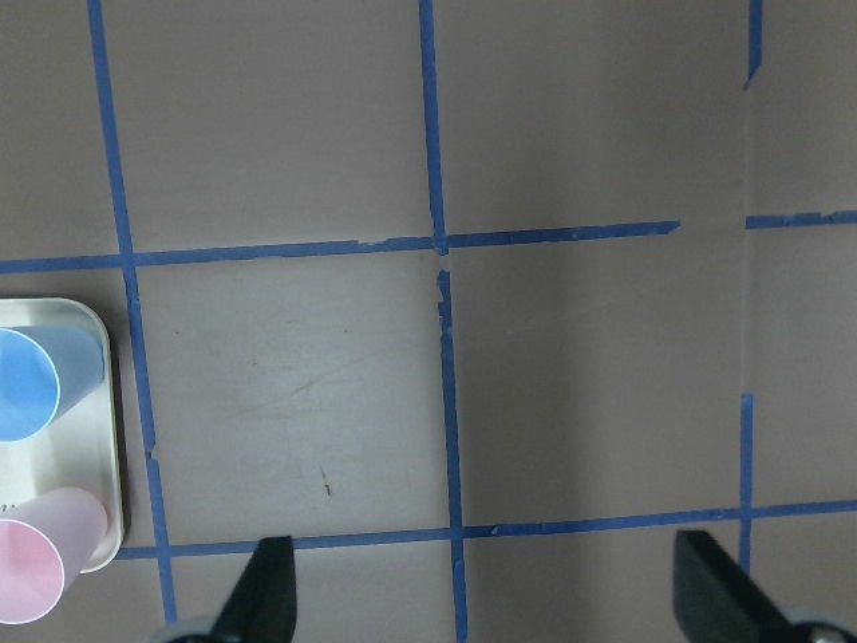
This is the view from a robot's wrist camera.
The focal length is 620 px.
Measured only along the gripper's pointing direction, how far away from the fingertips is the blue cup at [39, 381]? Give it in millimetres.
310 mm ahead.

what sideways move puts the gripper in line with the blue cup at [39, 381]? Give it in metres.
About 0.315 m to the left.

